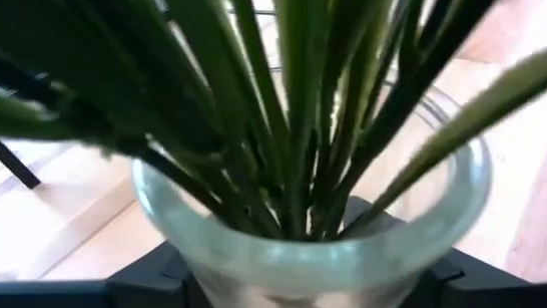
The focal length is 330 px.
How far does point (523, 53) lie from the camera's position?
31.8cm

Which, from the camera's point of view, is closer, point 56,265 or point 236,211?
point 236,211

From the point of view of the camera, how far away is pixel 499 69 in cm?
30.7

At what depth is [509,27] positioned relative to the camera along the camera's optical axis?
35.2 centimetres

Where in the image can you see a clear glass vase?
[310, 245]

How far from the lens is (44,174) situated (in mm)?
294

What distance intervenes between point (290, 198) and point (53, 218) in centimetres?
26.5

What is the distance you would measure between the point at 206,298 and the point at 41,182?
29.4 cm

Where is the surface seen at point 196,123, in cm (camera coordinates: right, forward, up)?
(-1.3, 5.4, 0.5)

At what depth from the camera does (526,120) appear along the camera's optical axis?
0.858 ft

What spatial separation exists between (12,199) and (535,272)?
392 millimetres

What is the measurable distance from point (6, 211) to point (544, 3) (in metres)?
0.587

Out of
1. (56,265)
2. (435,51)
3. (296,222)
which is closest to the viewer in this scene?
(435,51)

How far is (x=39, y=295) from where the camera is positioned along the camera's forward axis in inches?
1.31

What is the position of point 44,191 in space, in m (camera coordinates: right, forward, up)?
(-0.204, 0.279, -0.033)

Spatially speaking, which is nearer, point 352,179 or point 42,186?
point 352,179

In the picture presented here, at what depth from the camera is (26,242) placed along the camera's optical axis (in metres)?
0.244

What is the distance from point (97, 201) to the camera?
10.40 inches
